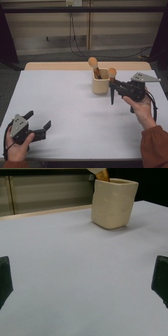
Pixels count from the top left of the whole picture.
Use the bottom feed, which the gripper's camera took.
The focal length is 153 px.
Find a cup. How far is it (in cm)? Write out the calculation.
Location: (113, 201)
Endpoints: (92, 200), (131, 207)
Span in pixels = √((131 − 92)² + (207 − 200)²) = 40 px
Actual span ≈ 9.6 cm
Distance from the camera = focal length × actual span ÷ span in pixels = 153 × 9.6 ÷ 40 = 36.7 cm
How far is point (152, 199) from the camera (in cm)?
102.8
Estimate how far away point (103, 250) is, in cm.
29.8
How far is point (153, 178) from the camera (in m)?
0.998
